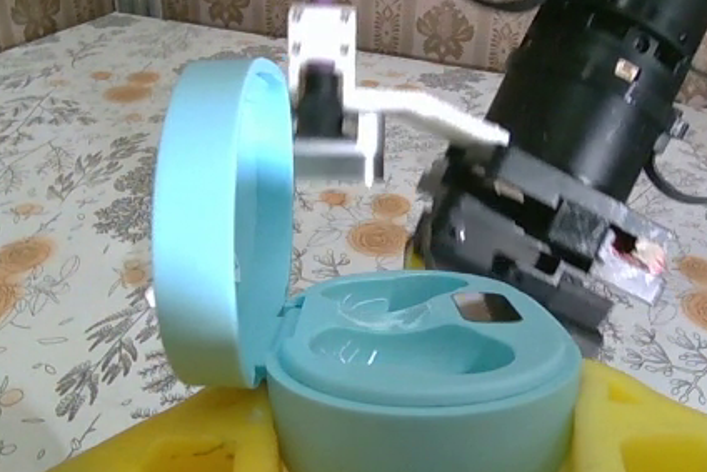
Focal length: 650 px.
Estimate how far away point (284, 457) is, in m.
0.075
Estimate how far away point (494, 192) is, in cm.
19.8
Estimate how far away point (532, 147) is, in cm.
20.6
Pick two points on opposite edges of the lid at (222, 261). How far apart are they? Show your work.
True span ≈ 3.8 cm
Edge pixels: (222, 60), (222, 384)
Apparent span = 384 - 60 = 324 px
